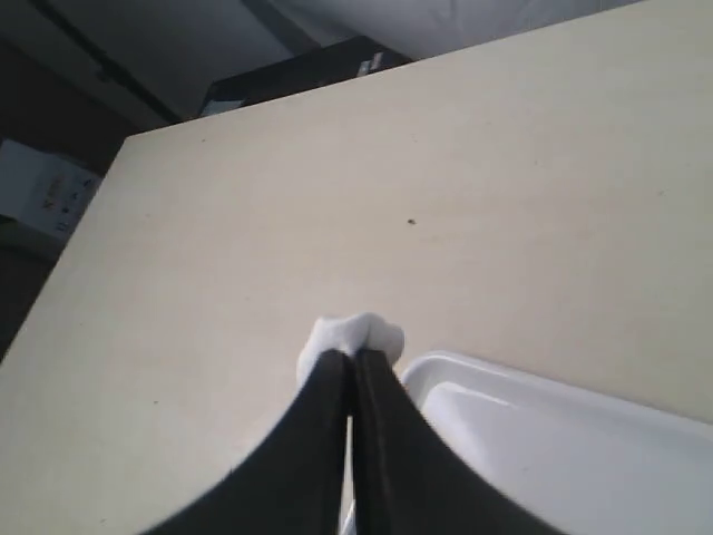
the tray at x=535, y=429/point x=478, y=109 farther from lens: Point x=478, y=109
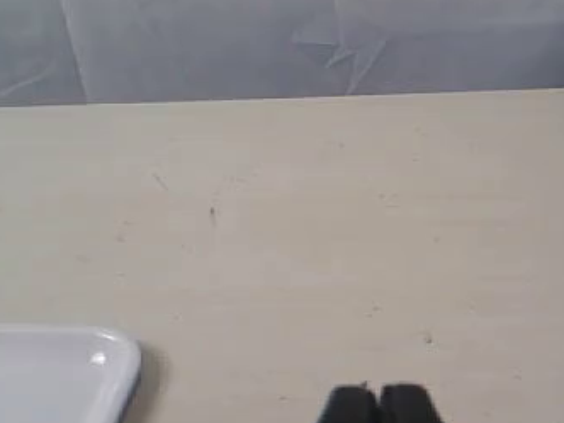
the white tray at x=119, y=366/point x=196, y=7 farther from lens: Point x=196, y=7
